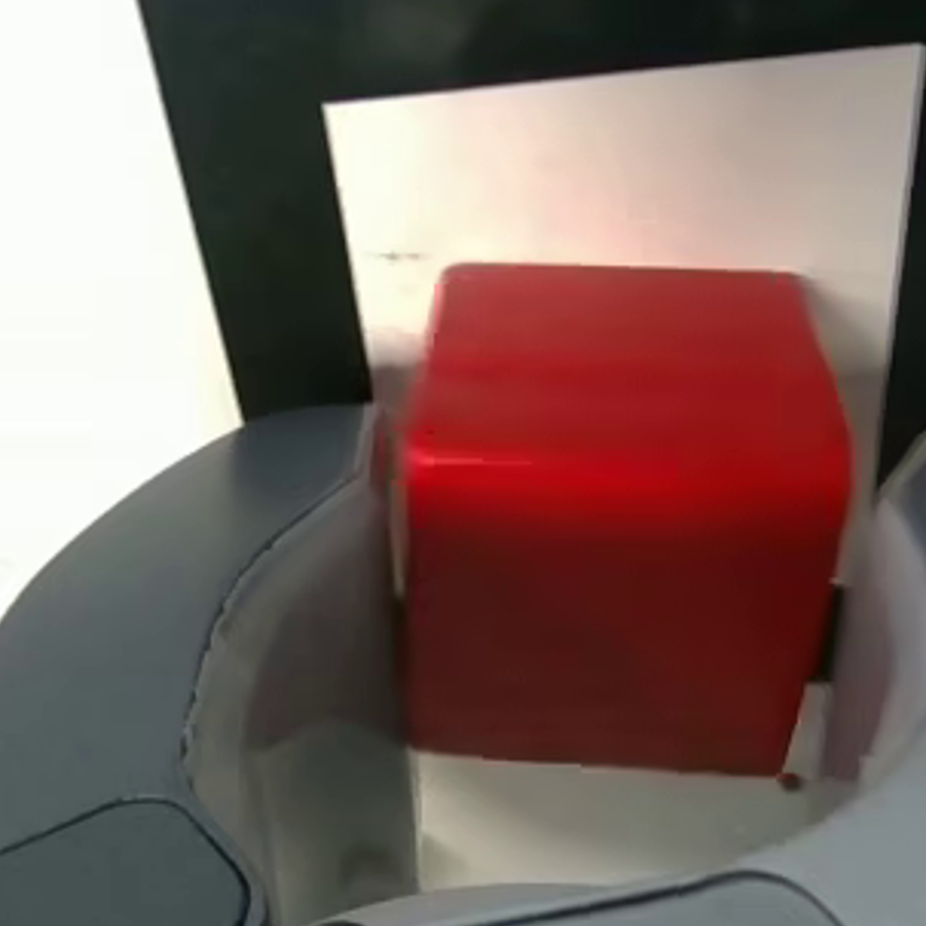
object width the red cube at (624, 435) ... 3.9 cm.
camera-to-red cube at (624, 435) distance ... 11.0 cm.
